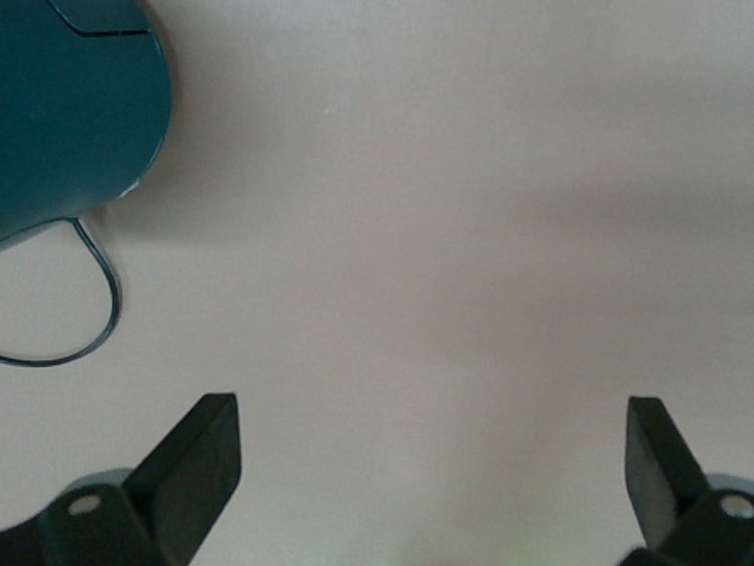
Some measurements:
1. How far should I advance the hand so its fingertips are level with the teal drum near x=48, y=82?
10.3 inches.
2. Say whether the teal drum near x=48, y=82 is left of the gripper. (yes/no)
Yes.
